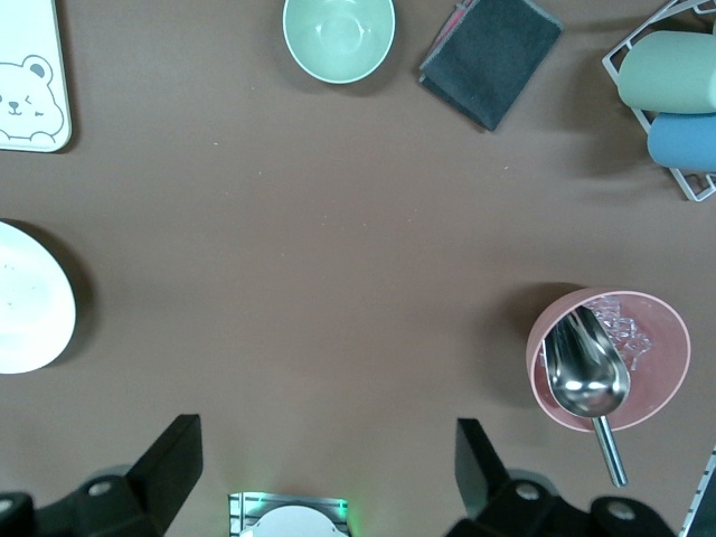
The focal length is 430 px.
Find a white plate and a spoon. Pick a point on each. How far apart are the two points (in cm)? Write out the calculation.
White plate: at (38, 313), depth ≈ 59.9 cm
Spoon: at (590, 383), depth ≈ 56.1 cm
Difference in the image plane ≈ 75.5 cm
Depth difference = 59.9 - 56.1 = 3.8 cm
Distance = √(difference in the image plane² + depth difference²) = √(75.5² + 3.8²) = 75.6 cm
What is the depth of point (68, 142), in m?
0.549
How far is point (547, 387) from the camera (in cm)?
56.8
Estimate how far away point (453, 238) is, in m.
0.587
